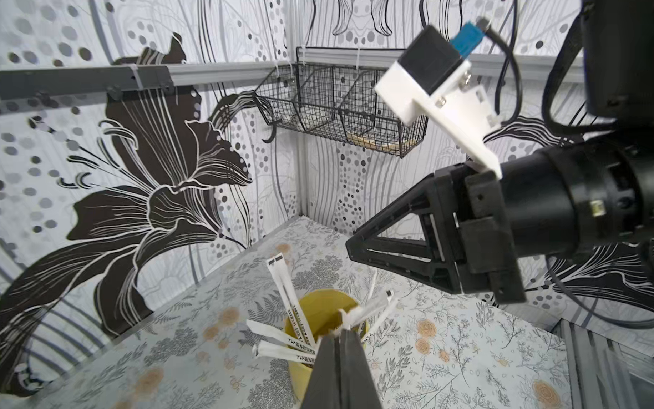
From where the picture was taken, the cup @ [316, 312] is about fifteen inches away.
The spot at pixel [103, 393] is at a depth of sixteen inches.
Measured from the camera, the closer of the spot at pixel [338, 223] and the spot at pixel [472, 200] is the spot at pixel [472, 200].
